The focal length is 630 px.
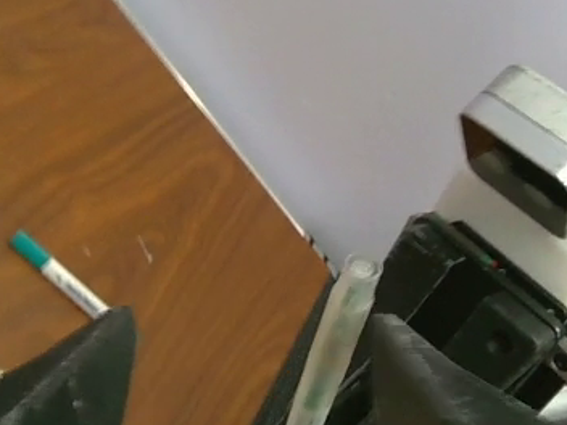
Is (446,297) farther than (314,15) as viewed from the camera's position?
No

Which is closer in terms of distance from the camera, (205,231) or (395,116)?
(205,231)

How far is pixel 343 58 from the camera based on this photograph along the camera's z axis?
28.54 inches

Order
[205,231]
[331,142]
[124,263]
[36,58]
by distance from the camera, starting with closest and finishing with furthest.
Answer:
[124,263], [36,58], [205,231], [331,142]

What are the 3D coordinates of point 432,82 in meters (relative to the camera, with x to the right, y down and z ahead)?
(0.166, -0.145, 0.702)

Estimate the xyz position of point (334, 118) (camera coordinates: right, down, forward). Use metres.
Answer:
(0.061, -0.113, 0.760)

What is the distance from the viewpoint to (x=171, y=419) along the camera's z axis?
488 millimetres

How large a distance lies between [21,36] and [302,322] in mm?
397

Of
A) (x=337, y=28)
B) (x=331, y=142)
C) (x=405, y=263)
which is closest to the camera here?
(x=405, y=263)

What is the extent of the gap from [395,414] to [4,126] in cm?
47.1

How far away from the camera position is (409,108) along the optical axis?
722mm

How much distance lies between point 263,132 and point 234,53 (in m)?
0.103

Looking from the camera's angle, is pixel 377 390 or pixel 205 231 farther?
pixel 205 231

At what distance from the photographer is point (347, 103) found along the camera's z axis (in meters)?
0.746

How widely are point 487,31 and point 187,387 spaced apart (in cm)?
46.7

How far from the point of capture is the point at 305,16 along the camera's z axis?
0.720 metres

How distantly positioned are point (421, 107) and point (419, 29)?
86 mm

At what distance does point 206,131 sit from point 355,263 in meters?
0.597

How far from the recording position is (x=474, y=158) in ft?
0.661

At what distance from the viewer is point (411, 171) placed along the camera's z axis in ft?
2.471

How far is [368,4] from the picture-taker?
690mm

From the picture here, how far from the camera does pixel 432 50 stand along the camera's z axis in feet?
2.255

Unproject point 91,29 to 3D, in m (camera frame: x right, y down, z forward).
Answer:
(-0.201, -0.191, 0.656)
